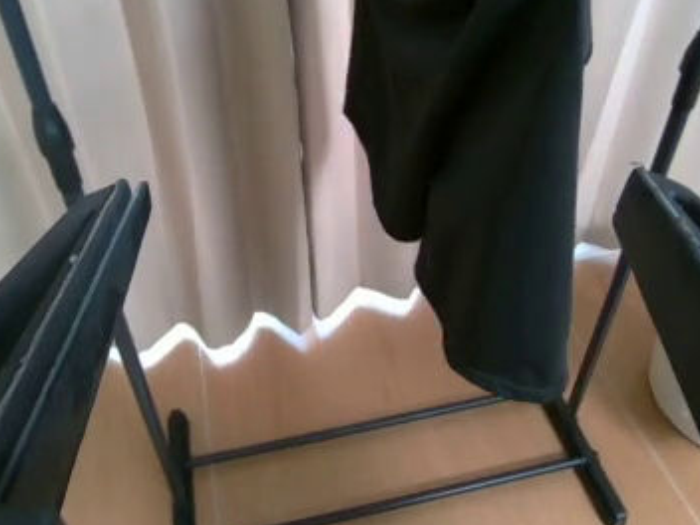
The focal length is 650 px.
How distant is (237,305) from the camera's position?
1451 mm

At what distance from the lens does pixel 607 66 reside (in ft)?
4.148

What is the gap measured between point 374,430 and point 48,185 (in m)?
0.794

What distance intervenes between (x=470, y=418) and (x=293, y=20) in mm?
869

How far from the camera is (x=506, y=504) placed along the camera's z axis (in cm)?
125.9

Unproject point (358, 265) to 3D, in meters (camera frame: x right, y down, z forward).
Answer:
(0.018, 0.005, 1.529)

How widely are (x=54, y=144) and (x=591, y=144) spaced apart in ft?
3.680

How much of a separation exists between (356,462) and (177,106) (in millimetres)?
765

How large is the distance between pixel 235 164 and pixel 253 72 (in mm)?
203

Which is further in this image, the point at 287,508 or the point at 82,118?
the point at 287,508

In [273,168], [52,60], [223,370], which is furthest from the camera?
[223,370]

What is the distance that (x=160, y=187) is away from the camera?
1.190 meters

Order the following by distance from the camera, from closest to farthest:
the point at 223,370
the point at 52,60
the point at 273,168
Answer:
the point at 52,60, the point at 273,168, the point at 223,370

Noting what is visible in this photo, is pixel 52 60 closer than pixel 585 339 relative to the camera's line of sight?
Yes

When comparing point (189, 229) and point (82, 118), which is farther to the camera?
point (189, 229)

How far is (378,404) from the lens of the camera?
1.412 meters

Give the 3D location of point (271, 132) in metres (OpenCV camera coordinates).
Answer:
(-0.141, -0.232, 1.144)

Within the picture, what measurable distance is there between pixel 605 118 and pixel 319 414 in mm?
868

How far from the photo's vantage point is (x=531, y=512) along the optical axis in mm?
1246

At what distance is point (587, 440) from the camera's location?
1.345m

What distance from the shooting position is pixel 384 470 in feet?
4.293

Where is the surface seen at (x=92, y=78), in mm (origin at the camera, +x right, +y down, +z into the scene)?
(-415, -296, 1019)

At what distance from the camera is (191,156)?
1.136 m
